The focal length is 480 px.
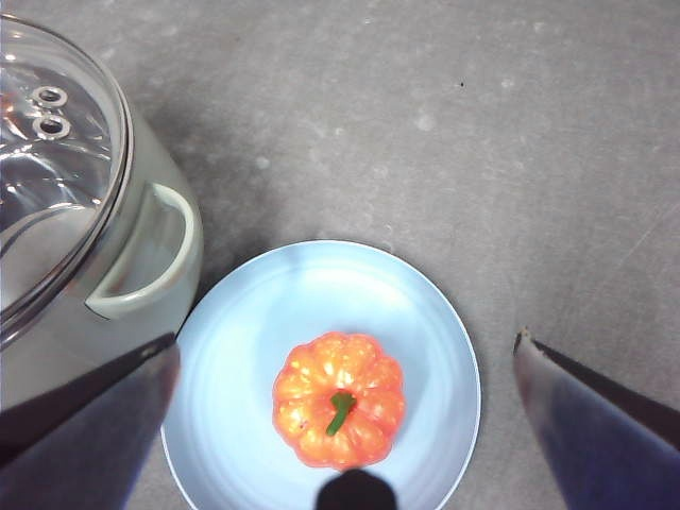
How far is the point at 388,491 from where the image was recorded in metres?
0.293

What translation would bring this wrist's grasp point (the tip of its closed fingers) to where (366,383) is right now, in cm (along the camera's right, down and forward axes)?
(1.0, 4.6, 13.3)

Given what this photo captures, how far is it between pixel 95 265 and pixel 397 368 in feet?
0.553

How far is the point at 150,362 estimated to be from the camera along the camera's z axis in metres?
0.109

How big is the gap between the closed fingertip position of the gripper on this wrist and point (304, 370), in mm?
145

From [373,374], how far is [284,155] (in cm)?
21.6

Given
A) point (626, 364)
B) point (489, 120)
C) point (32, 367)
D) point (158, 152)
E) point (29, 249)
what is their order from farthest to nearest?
point (489, 120)
point (29, 249)
point (626, 364)
point (158, 152)
point (32, 367)

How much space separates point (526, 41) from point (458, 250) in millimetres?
232

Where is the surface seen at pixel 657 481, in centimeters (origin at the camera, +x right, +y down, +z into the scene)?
(5.2, 3.9, 8.1)

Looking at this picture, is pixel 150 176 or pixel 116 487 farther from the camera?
pixel 150 176

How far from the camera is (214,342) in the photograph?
33.2cm

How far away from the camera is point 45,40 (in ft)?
0.901

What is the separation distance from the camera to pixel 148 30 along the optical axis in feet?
1.577

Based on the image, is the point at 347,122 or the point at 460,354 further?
the point at 347,122

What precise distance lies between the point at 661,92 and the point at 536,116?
0.377 ft

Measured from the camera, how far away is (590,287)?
34.6 cm

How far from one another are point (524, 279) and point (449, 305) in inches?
2.81

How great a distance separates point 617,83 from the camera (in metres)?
0.427

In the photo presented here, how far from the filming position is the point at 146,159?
25.6 centimetres

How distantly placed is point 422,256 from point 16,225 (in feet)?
0.997

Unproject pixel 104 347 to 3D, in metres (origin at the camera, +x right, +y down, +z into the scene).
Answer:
(-0.129, 0.050, 0.254)

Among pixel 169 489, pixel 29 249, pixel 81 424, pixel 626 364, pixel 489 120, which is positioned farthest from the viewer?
pixel 489 120

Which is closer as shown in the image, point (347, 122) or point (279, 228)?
point (279, 228)

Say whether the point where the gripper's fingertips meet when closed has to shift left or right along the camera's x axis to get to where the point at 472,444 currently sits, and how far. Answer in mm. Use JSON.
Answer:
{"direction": "right", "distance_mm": 72}

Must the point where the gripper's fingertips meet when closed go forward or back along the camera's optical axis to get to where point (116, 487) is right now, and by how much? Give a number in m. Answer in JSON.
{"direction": "back", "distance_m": 0.034}

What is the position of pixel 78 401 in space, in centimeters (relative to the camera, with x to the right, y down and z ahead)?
(-5.0, 2.7, 8.9)

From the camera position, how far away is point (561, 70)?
1.429 feet
